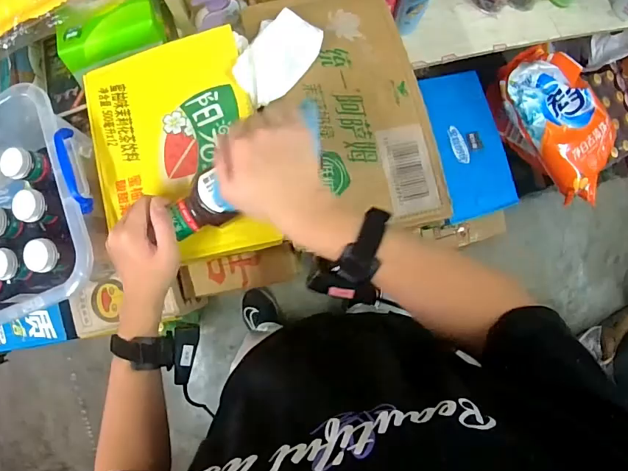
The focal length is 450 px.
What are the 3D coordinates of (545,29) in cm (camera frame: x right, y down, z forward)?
(53.9, -42.8, 82.3)

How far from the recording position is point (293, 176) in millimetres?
408

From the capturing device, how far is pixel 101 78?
50.0cm

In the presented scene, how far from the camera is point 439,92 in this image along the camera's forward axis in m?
0.982

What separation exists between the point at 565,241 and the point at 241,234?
4.505 feet

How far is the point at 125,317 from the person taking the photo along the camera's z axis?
45.0 cm

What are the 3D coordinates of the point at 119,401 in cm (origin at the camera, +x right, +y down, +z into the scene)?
(-19.8, 18.0, 42.5)

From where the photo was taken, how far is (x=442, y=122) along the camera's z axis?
0.957 m

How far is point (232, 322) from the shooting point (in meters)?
1.382

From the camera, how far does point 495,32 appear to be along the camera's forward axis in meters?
0.822

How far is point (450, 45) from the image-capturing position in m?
0.854

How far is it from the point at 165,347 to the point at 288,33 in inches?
15.80

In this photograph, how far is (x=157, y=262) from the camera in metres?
0.439

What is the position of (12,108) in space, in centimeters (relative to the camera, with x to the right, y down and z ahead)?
(-47.9, -21.2, 59.2)

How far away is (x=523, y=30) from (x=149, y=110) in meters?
0.784
